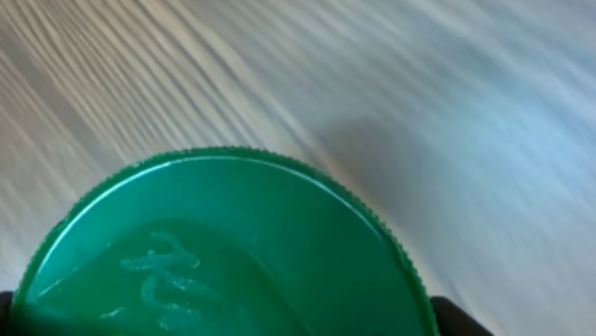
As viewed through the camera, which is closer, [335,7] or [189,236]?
[189,236]

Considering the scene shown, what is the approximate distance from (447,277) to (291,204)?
0.542 feet

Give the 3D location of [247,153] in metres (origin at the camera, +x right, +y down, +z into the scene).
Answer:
(-0.008, -0.002, 0.084)

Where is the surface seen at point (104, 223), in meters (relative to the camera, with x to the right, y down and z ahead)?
(-0.030, 0.008, 0.082)

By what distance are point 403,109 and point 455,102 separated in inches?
0.81

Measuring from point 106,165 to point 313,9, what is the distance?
11.8 cm

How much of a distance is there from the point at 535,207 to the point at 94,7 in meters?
0.210

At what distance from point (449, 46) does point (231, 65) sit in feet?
0.299

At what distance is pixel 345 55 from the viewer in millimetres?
233

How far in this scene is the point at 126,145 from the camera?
9.77 inches

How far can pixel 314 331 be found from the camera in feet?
0.264

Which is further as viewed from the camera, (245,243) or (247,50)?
(247,50)

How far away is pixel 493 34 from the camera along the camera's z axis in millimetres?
226

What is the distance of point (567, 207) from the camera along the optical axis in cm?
22.5

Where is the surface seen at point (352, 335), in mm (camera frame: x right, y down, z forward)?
(7, 23, 81)

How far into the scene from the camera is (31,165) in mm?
255

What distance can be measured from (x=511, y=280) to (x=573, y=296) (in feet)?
0.072

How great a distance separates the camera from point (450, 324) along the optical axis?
0.085m

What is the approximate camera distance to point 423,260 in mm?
233

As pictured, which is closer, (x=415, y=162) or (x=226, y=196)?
(x=226, y=196)

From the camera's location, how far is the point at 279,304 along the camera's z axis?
3.17 inches
